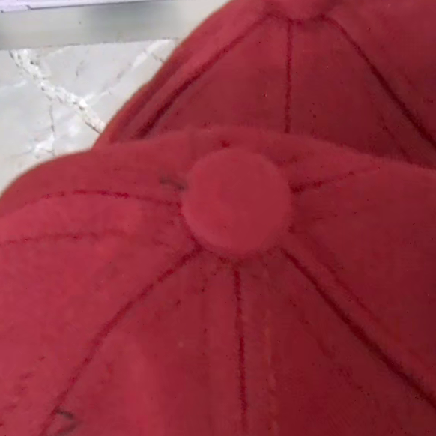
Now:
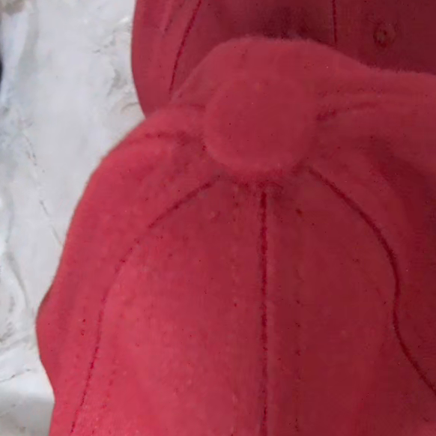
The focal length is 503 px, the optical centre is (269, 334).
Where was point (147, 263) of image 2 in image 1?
moved
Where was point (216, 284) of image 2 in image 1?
moved
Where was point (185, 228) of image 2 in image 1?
moved
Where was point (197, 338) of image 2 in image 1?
moved
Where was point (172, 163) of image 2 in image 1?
moved
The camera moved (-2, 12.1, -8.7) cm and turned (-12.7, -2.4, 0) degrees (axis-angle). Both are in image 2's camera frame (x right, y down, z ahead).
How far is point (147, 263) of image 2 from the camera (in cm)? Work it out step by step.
In image 1: it moved, so can't triangulate
Depth ≈ 9.3 cm
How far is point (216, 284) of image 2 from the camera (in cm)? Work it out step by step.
In image 1: it moved, so can't triangulate
Depth ≈ 9.0 cm
